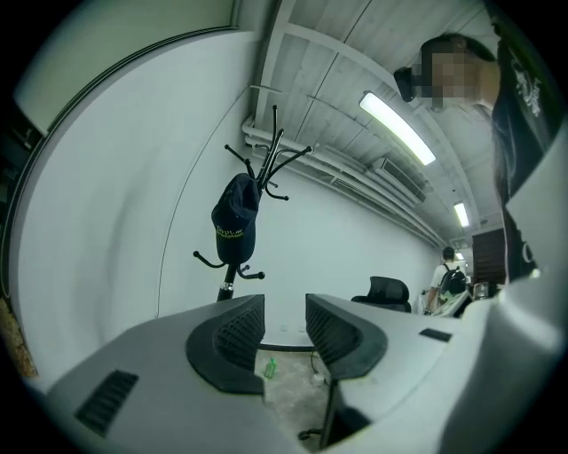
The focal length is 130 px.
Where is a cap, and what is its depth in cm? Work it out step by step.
Location: (233, 215)
Edges: (211, 216), (255, 220)
Size in pixels = sqrt((255 - 211)**2 + (220 - 216)**2) = 44 px
True size ~ 12.8 cm
Depth = focal length * true size / size in pixels = 130 * 12.8 / 44 = 37.8 cm
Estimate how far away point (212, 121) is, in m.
0.822
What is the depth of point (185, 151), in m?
0.687
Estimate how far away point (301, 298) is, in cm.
169.2
